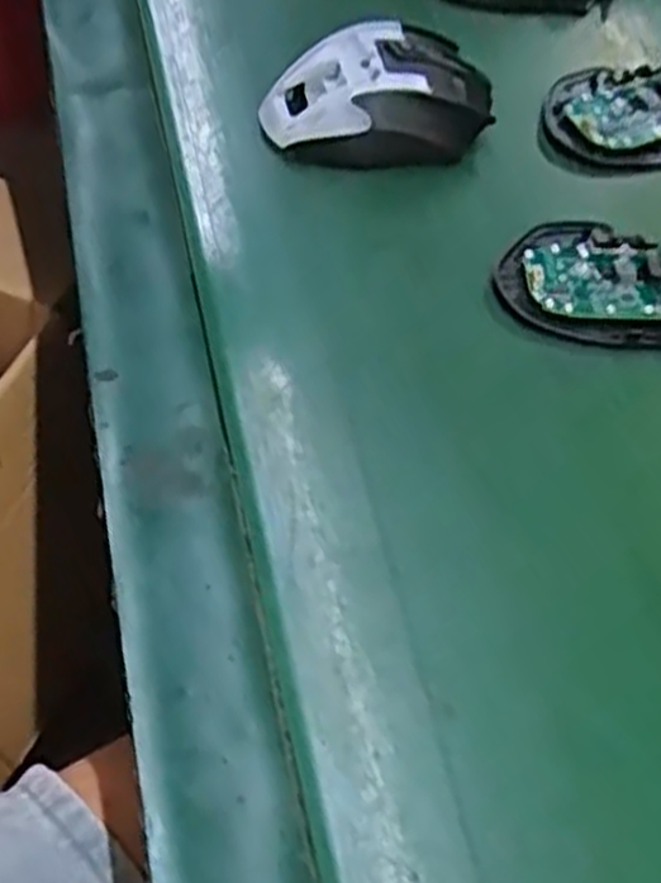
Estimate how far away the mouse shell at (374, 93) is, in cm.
51.3
